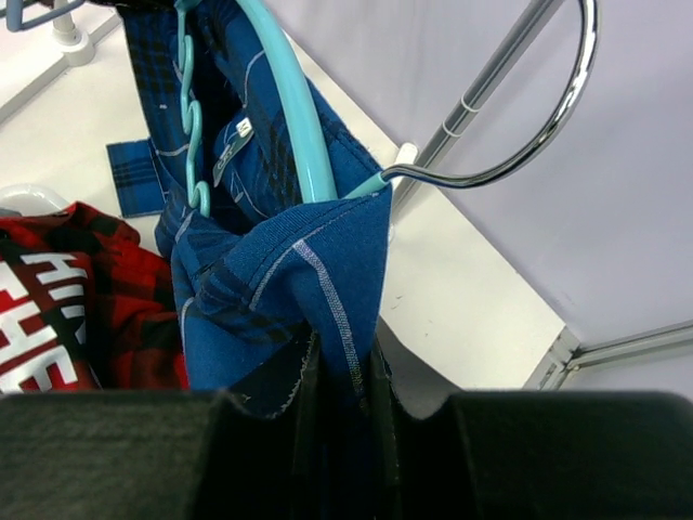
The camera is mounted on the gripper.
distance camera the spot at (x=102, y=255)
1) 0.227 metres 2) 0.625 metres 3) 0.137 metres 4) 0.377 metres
4
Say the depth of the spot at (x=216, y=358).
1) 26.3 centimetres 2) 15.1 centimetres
2
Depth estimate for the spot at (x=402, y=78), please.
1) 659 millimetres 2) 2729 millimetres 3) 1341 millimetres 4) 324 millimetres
1
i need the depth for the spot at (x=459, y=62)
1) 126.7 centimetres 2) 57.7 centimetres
2
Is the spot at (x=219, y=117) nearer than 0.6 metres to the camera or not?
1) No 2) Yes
2
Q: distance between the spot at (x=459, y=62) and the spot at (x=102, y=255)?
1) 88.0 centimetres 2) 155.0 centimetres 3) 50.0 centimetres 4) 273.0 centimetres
3
